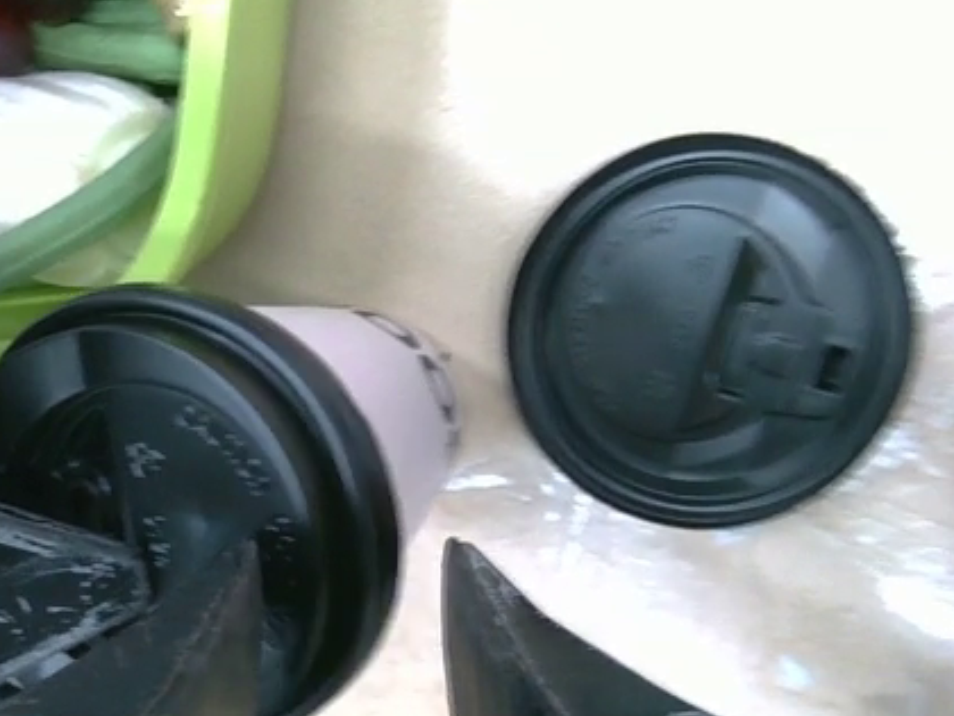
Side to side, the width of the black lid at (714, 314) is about 89 mm.
